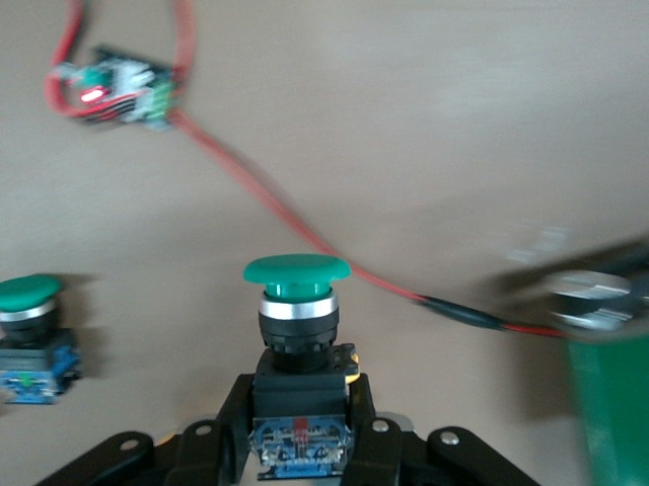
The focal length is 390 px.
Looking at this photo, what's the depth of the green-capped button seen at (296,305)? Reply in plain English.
Depth: 13 centimetres.
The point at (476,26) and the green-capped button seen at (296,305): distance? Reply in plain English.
About 19 centimetres apart.
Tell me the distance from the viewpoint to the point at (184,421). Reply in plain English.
I'd estimate 28 centimetres.
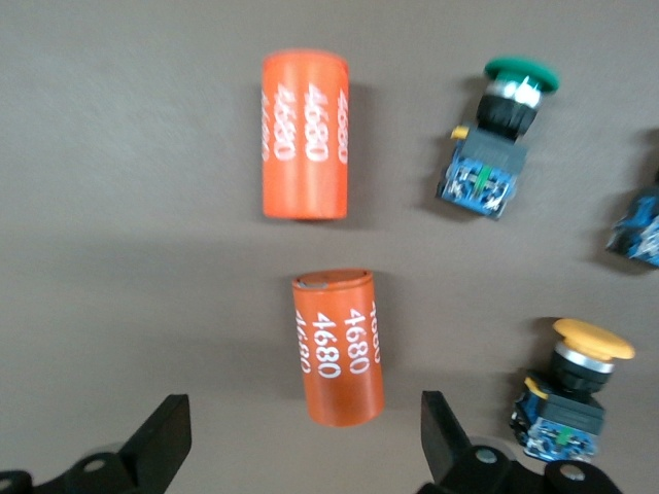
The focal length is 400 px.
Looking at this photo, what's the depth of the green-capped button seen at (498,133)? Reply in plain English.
Depth: 20 centimetres.
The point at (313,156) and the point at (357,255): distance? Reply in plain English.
About 7 centimetres apart.
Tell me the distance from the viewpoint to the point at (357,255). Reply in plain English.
I'd estimate 24 centimetres.
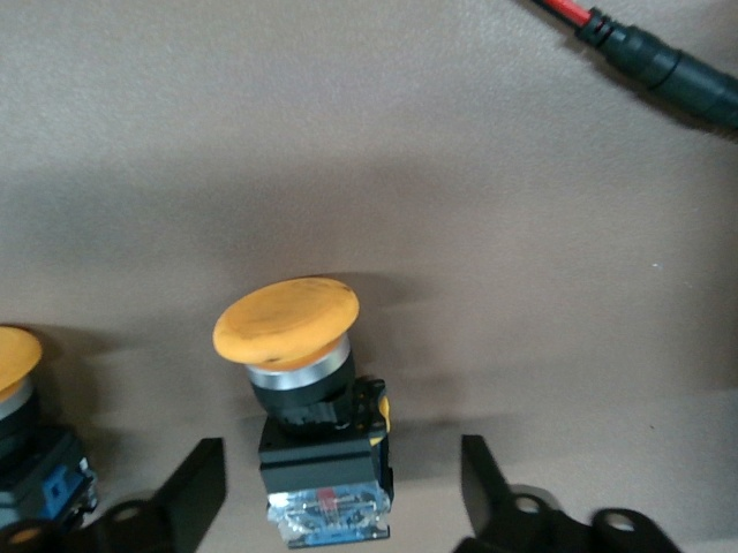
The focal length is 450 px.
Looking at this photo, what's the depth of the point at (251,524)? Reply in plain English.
Depth: 17 centimetres.
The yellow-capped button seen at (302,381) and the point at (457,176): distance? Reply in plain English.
About 7 centimetres apart.
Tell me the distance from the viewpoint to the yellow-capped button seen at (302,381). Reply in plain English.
I'd estimate 12 centimetres.
